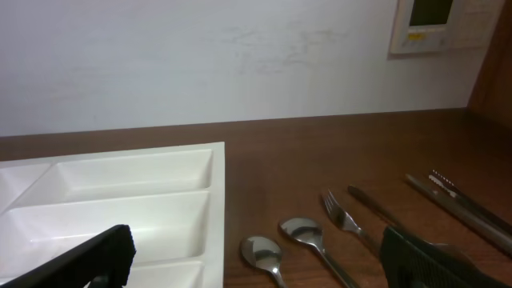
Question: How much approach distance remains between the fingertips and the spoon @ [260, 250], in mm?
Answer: Still 145 millimeters.

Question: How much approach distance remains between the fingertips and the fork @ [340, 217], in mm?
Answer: Still 190 millimeters.

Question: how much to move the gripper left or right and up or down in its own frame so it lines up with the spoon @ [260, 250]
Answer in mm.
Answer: Move the gripper 7 millimeters right and 162 millimeters down.

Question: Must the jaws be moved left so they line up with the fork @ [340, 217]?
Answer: no

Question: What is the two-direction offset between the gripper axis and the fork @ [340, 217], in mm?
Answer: In the tool frame, pointing the fingers straight at the fork @ [340, 217] calls for a shift of 109 millimeters right and 152 millimeters down.

